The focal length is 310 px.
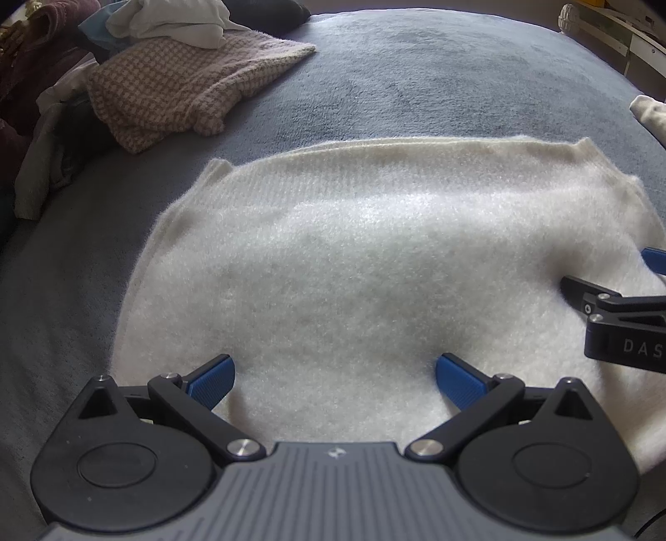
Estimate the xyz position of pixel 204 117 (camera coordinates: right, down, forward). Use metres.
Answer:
(-0.151, -0.195, 0.300)

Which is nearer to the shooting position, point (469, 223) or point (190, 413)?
point (190, 413)

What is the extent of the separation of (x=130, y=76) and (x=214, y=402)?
16.54 inches

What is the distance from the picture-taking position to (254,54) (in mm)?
376

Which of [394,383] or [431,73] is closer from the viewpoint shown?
[394,383]

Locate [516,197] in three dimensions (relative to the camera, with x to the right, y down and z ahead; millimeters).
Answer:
(128, -61, 185)

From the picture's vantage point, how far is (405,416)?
131mm

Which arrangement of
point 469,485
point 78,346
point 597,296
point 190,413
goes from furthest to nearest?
point 78,346 > point 597,296 > point 190,413 > point 469,485

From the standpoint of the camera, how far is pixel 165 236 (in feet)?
0.649

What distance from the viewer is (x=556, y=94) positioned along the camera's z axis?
0.982ft

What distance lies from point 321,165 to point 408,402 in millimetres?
180

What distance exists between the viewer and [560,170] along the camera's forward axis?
20.0cm

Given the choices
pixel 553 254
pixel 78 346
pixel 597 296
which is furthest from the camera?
pixel 78 346

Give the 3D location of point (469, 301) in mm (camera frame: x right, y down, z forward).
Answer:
(71, 9, 153)

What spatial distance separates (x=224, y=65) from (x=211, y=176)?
0.241 metres

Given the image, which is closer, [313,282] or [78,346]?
[313,282]

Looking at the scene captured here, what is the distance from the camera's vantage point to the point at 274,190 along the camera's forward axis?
22.2cm

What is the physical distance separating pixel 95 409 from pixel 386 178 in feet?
0.711

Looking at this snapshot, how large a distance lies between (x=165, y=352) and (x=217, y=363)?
0.059 m

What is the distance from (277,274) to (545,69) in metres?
0.574

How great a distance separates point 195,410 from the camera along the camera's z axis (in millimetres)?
74

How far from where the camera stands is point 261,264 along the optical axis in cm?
17.7

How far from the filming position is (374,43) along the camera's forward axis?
42.3cm
